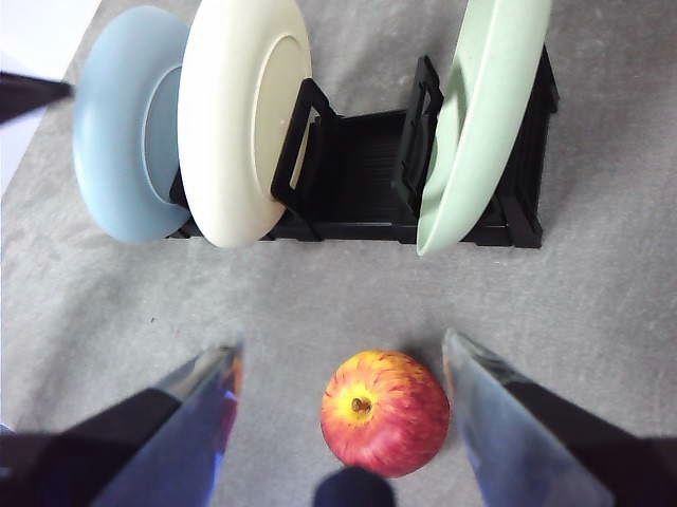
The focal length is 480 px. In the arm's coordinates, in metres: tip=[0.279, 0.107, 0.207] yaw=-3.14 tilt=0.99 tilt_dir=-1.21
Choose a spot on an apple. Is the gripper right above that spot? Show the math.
Apple: pixel (386, 411)
Where the gripper would land: (497, 442)
Gap right in the picture ≈ -0.043 m
Gap up in the picture ≈ 0.010 m
Picture right, in the arm's axes = (cos(yaw), sin(yaw)) = (cos(-3.14), sin(-3.14)) = (-1.000, -0.002)
Picture up, in the arm's axes = (-sin(yaw), cos(yaw)) = (0.002, -1.000)
Move = gap right * picture right + gap up * picture up = -0.043 * (-1.000, -0.002) + 0.010 * (0.002, -1.000) = (0.043, -0.010) m
Goal = tip + move = (0.279, 0.107) + (0.043, -0.010) = (0.322, 0.097) m
Distance to move = sqrt(0.043^2 + (-0.010)^2) = 0.044 m
Lined up (within 0.02 m)? 0.044 >= 0.02, so no
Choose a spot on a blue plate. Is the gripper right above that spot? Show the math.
Blue plate: pixel (125, 152)
Where the gripper would land: (497, 442)
Gap right in the picture ≈ -0.208 m
Gap up in the picture ≈ 0.192 m
Picture right, in the arm's axes = (cos(yaw), sin(yaw)) = (cos(-3.14), sin(-3.14)) = (-1.000, -0.002)
Picture up, in the arm's axes = (-sin(yaw), cos(yaw)) = (0.002, -1.000)
Move = gap right * picture right + gap up * picture up = -0.208 * (-1.000, -0.002) + 0.192 * (0.002, -1.000) = (0.208, -0.192) m
Goal = tip + move = (0.279, 0.107) + (0.208, -0.192) = (0.487, -0.085) m
Distance to move = sqrt(0.208^2 + (-0.192)^2) = 0.283 m
Lined up (within 0.02 m)? 0.283 >= 0.02, so no
